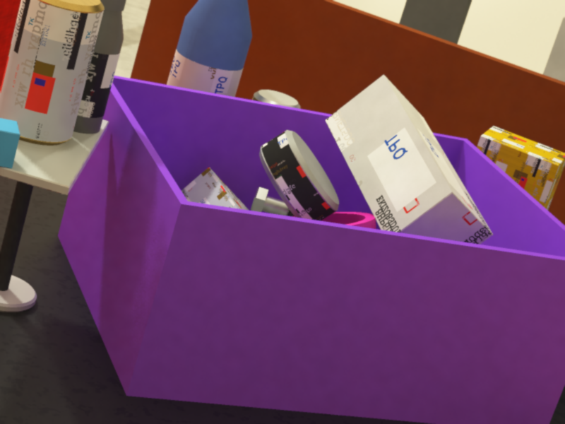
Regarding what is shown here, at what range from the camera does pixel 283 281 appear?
119.3 cm

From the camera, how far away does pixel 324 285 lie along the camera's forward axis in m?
1.207

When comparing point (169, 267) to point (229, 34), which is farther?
point (229, 34)

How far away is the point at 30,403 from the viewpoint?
1.138 metres

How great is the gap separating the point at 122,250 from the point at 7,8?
0.674 metres

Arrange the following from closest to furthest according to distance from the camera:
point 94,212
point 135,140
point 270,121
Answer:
1. point 135,140
2. point 94,212
3. point 270,121

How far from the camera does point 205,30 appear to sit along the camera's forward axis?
5.209ft

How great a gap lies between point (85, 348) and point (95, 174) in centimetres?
18.6

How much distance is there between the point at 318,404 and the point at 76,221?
0.304 meters

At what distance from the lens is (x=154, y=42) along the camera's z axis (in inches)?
83.65

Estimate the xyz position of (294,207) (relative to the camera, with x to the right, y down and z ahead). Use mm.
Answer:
(11, -4, 1299)

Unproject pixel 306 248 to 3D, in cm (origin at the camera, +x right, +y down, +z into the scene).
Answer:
(1.9, 2.9, 118.7)

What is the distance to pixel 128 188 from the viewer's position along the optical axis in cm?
126.2

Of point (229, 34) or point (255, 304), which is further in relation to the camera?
point (229, 34)

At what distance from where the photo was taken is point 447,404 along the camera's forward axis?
4.264 feet

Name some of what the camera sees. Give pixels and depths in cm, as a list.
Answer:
- can (299, 177): 129.1 cm

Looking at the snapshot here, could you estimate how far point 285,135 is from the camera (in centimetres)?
131.4

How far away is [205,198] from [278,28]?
0.716 meters
